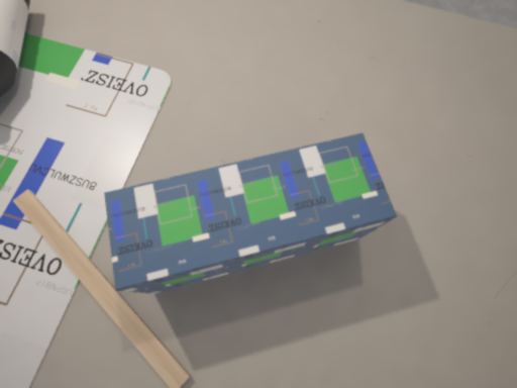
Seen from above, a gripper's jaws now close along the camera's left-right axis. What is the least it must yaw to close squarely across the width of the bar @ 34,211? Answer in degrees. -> 50°.
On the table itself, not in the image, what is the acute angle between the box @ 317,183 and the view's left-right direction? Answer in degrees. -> 15°.
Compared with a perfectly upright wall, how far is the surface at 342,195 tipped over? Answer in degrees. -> 90°.
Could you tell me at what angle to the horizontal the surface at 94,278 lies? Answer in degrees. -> 1°.
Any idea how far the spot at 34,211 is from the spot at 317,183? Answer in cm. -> 25 cm.
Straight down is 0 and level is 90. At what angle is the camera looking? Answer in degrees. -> 19°.
